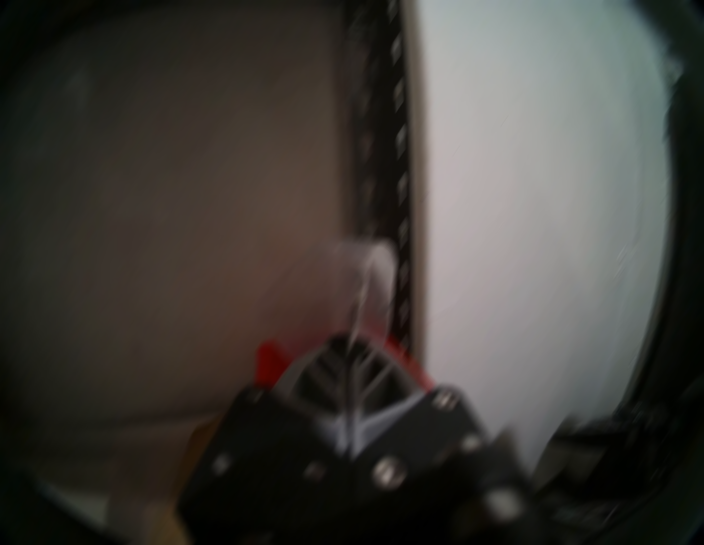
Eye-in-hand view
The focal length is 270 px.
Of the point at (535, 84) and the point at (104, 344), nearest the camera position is the point at (104, 344).
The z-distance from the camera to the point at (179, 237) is 0.208 m.
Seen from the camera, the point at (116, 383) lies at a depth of 0.212 m.
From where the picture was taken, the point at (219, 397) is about 0.248 m away.
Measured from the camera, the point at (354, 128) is 0.223 m away.
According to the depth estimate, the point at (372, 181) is 0.236 m from the camera.
